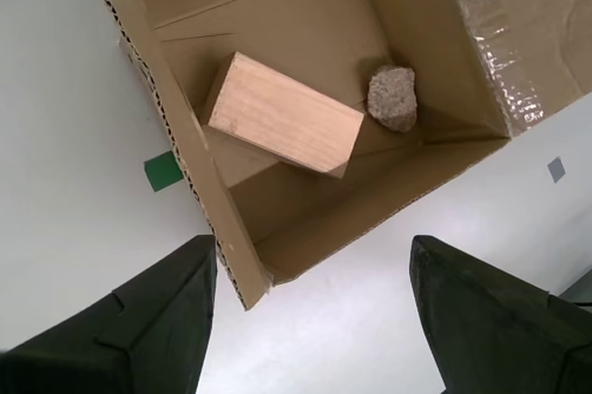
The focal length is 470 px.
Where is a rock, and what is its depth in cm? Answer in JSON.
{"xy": [392, 98], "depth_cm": 44.7}
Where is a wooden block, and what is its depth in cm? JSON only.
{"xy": [261, 106], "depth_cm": 37.8}
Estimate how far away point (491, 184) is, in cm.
54.0
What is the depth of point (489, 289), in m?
0.077
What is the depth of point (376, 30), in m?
0.466
